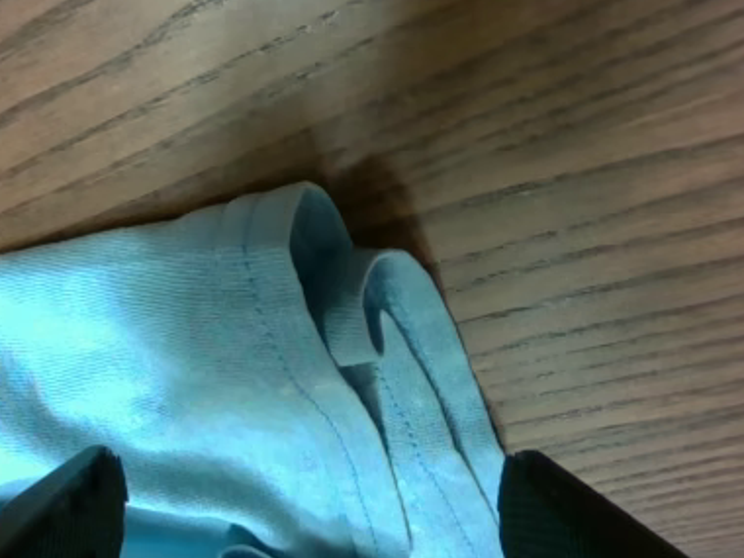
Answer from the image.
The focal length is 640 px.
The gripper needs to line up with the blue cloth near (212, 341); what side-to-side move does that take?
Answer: 1.9 cm to the left
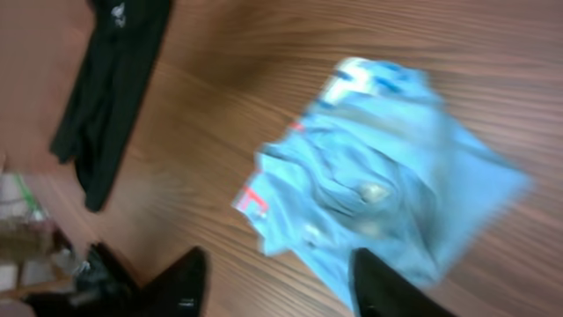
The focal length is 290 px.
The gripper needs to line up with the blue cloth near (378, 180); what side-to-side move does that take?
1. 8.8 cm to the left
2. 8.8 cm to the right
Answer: 2
